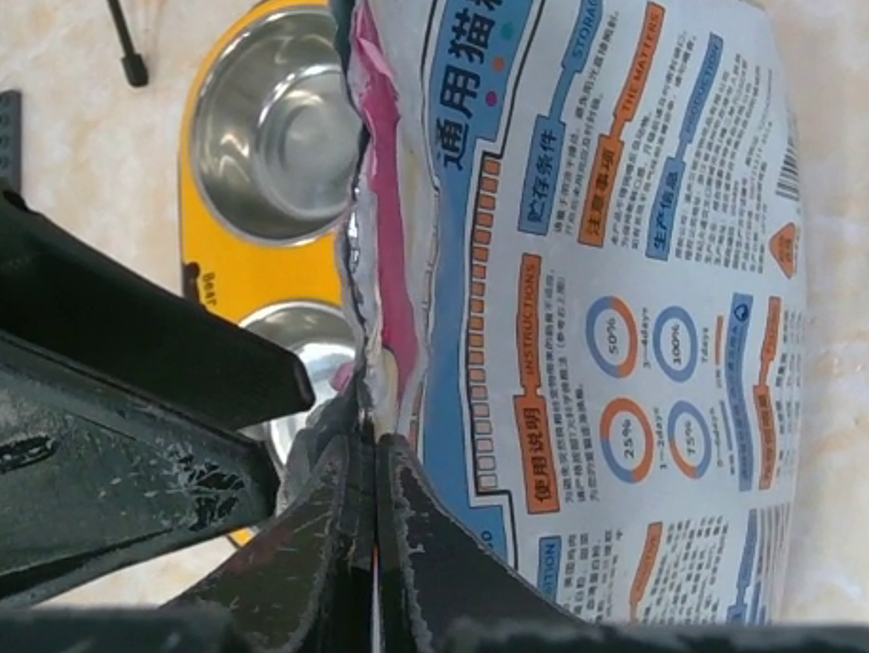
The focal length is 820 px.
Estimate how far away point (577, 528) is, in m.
0.211
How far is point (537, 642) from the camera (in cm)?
3.3
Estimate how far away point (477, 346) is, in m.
0.188
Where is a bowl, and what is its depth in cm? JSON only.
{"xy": [274, 133], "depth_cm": 51.5}
